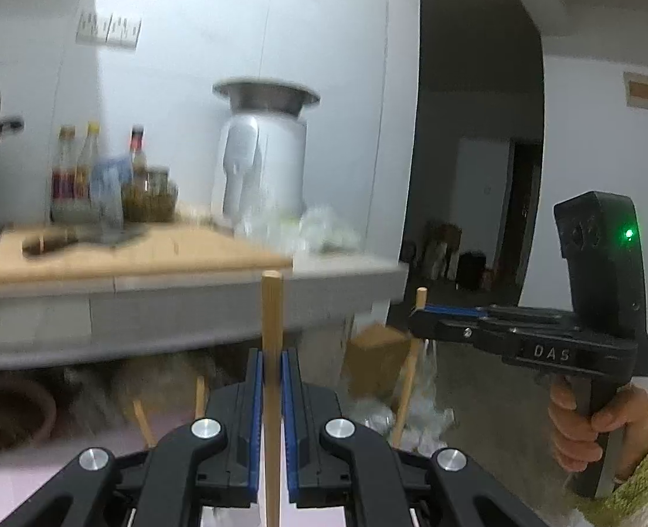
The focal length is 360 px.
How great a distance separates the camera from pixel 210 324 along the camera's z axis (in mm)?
463

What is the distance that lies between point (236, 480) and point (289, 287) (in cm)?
48.2

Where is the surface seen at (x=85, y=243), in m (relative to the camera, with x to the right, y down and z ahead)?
(-0.350, -0.032, 0.451)

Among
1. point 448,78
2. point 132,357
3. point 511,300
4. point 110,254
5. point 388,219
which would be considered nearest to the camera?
point 110,254

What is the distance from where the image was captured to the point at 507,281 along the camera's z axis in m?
4.61

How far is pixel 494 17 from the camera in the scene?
2.85 metres

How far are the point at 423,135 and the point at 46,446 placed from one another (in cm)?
540.2

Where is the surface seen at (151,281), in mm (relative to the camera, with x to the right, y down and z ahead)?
(-207, 22, 400)

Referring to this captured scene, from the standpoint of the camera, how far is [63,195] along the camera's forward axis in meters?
0.68

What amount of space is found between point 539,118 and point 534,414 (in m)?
4.01

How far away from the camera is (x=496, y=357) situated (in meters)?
2.48

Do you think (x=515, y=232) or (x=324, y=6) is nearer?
(x=324, y=6)

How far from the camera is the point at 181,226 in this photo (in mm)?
740

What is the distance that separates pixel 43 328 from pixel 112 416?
13.93 inches

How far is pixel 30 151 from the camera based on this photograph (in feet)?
2.07

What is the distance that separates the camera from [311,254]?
28.75 inches

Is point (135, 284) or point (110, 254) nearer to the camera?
point (135, 284)

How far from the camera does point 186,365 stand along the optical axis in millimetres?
657

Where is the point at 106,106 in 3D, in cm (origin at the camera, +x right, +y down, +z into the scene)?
(-54.4, -41.4, 74.1)

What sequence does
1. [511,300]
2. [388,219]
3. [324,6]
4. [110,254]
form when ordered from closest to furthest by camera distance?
[110,254]
[324,6]
[388,219]
[511,300]

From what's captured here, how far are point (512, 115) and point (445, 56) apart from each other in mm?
1225

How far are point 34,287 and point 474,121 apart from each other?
538.5cm

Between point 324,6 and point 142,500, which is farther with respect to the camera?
point 324,6
